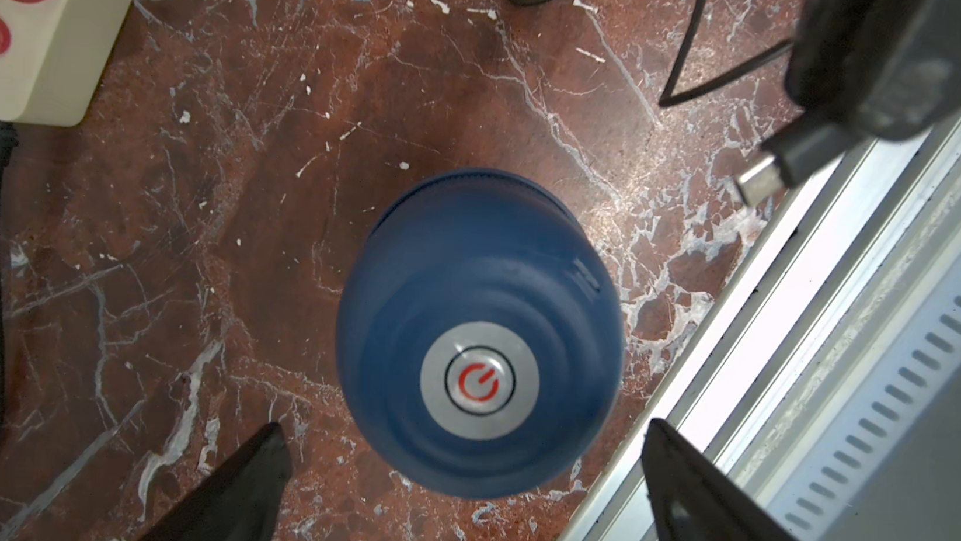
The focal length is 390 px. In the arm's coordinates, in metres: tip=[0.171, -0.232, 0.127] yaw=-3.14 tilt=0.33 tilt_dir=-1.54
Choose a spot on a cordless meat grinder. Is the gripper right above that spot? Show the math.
Cordless meat grinder: at (477, 331)
Where the gripper would land: (460, 431)
Error right in the picture ≈ 0.004 m
Error up in the picture ≈ 0.025 m
Picture right, in the arm's axes = (cos(yaw), sin(yaw)) = (cos(-3.14), sin(-3.14)) = (-1.000, -0.002)
Picture up, in the arm's axes = (-sin(yaw), cos(yaw)) = (0.002, -1.000)
Move = error right × picture right + error up × picture up = 0.004 × (-1.000, -0.002) + 0.025 × (0.002, -1.000) = (-0.004, -0.025) m
Goal = tip + move = (0.171, -0.232) + (-0.004, -0.025) = (0.167, -0.257) m
Length of the move = √((-0.004)² + (-0.025)²) = 0.025 m
Lined up (within 0.02 m)? 0.025 ≥ 0.02, so no
